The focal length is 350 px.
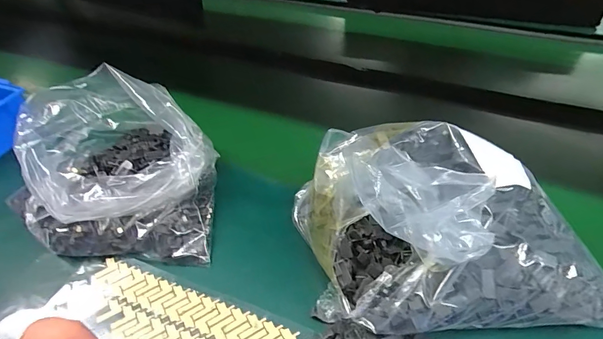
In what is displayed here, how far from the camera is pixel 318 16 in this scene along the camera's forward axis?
93.0 centimetres

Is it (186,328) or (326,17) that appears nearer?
(186,328)

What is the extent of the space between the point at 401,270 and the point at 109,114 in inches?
15.24

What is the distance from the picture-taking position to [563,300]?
278mm

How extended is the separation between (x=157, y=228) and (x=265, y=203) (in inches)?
4.91

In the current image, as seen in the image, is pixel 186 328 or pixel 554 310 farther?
pixel 186 328

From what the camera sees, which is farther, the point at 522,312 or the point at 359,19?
the point at 359,19

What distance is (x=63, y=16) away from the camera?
3.049 feet

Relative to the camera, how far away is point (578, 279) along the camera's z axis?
0.919 ft

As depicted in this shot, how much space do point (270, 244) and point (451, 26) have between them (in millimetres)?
690

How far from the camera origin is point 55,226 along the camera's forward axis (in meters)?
0.373

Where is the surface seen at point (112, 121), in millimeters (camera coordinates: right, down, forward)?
(-234, -60, 447)

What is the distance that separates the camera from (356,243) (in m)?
0.329

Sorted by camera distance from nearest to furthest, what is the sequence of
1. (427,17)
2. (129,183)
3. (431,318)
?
(431,318) → (129,183) → (427,17)

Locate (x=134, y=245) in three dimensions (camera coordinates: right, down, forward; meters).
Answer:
(-0.175, 0.080, 0.376)

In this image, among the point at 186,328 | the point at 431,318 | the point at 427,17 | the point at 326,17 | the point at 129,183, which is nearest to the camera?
the point at 431,318

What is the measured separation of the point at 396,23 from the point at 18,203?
2.623 ft

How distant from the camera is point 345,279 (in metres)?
0.303

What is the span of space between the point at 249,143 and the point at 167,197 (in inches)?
6.96

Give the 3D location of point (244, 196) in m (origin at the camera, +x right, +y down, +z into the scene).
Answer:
(-0.072, 0.034, 0.449)

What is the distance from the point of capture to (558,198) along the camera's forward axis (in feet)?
1.418

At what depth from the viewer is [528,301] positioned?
27.4 cm

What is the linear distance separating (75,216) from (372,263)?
289 mm
